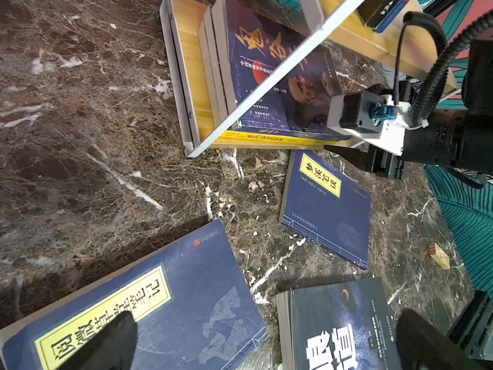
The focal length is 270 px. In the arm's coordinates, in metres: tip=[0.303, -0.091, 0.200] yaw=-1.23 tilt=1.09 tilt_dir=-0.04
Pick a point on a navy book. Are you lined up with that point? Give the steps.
Navy book: at (326, 205)
Spot straight below the gripper: (134, 328)
Error right in the picture ≈ 0.249 m
Error up in the picture ≈ 0.159 m
Picture right, in the arm's axes = (cos(yaw), sin(yaw)) = (cos(-1.23), sin(-1.23)) = (0.334, -0.942)
Picture up, in the arm's axes = (-sin(yaw), cos(yaw)) = (0.942, 0.334)
Move = error right · picture right + error up · picture up = 0.249 · (0.334, -0.942) + 0.159 · (0.942, 0.334) = (0.233, -0.181) m
New position = tip + move = (0.303, -0.091) + (0.233, -0.181) = (0.536, -0.272) m
Length of the move = √(0.233² + (-0.181)²) = 0.295 m
Lined up (within 0.02 m)? 0.295 ≥ 0.02, so no
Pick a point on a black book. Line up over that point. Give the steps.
Black book: at (342, 367)
Spot straight below the gripper: (134, 328)
Error right in the picture ≈ 0.246 m
Error up in the picture ≈ -0.040 m
Picture right, in the arm's axes = (cos(yaw), sin(yaw)) = (cos(-1.23), sin(-1.23)) = (0.334, -0.942)
Picture up, in the arm's axes = (-sin(yaw), cos(yaw)) = (0.942, 0.334)
Move = error right · picture right + error up · picture up = 0.246 · (0.334, -0.942) + (-0.040) · (0.942, 0.334) = (0.044, -0.245) m
New position = tip + move = (0.303, -0.091) + (0.044, -0.245) = (0.347, -0.336) m
Length of the move = √(0.044² + (-0.245)²) = 0.249 m
Already lined up (within 0.02 m)? 0.249 ≥ 0.02, so no
